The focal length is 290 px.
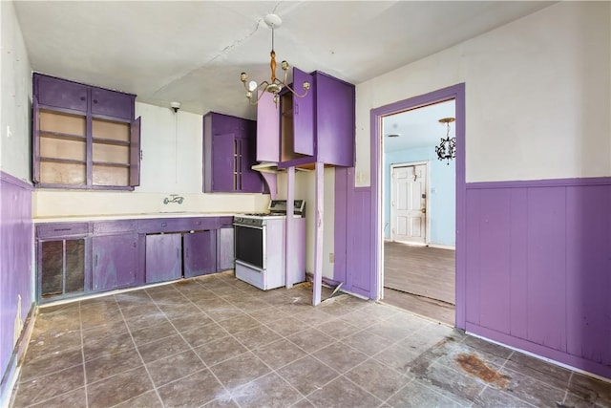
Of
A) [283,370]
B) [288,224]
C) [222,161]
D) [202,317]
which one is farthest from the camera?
[222,161]

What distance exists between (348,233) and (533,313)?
5.86 feet

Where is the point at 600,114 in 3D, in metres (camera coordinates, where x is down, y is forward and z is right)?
(-0.57, 1.82, 1.86)

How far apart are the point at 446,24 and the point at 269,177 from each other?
10.2 ft

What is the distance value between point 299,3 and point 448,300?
3.10 metres

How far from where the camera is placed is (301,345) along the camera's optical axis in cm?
216

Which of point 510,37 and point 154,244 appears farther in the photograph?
point 154,244

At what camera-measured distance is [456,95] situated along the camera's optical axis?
2496mm

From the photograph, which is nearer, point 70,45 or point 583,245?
point 583,245

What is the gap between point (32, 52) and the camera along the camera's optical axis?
8.76ft

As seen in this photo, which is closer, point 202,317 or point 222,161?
point 202,317

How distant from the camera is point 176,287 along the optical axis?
3594 millimetres

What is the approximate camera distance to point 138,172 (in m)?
3.72

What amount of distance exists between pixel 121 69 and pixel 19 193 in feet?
5.18

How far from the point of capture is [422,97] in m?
2.73

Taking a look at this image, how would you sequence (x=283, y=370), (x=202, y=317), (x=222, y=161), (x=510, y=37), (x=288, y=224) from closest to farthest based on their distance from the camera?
(x=283, y=370)
(x=510, y=37)
(x=202, y=317)
(x=288, y=224)
(x=222, y=161)

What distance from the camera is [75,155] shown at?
3.56 m

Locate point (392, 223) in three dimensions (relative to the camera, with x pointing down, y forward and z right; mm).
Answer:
(515, 7781, 2355)

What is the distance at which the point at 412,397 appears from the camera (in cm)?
160

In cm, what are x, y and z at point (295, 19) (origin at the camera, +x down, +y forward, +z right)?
(-138, 216, -7)

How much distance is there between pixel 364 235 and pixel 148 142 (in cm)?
329

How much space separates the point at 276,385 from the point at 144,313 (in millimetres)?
1727

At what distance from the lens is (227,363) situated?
1923 millimetres
